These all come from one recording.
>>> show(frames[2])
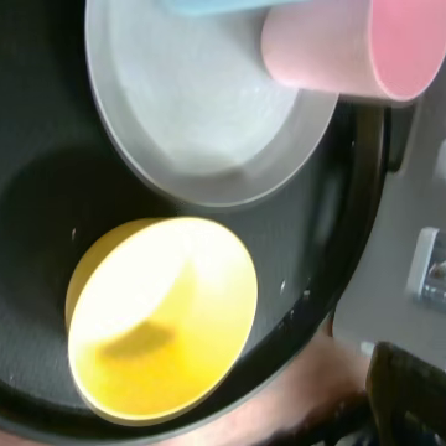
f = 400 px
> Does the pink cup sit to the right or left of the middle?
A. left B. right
B
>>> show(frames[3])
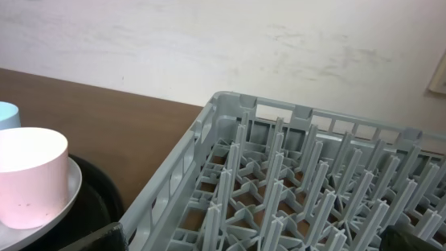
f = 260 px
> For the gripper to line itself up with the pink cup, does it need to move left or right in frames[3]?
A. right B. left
B
